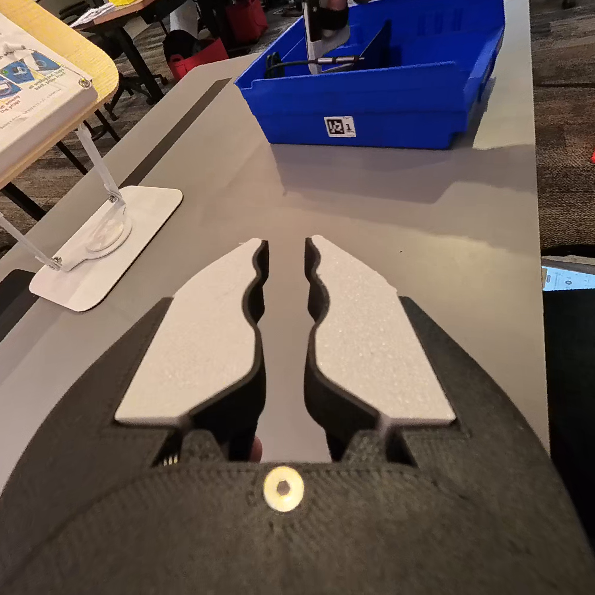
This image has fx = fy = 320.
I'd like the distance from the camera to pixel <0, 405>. Depth: 35.4 cm.
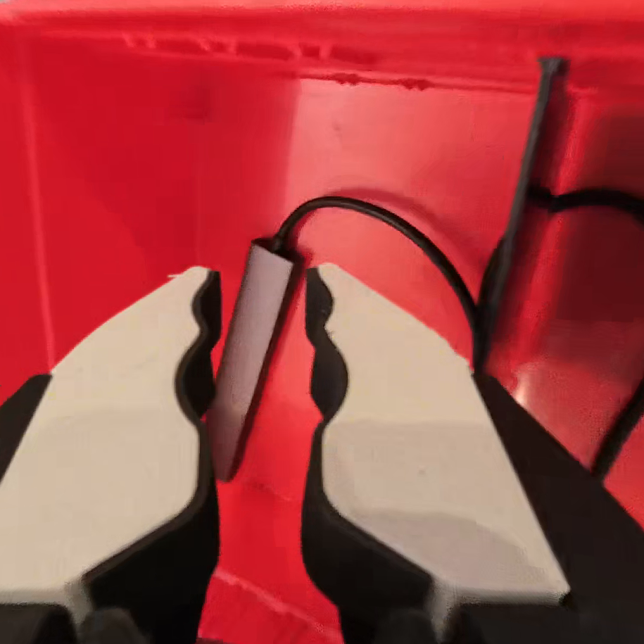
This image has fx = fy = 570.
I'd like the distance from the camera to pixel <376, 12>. Depth: 8.8 cm.
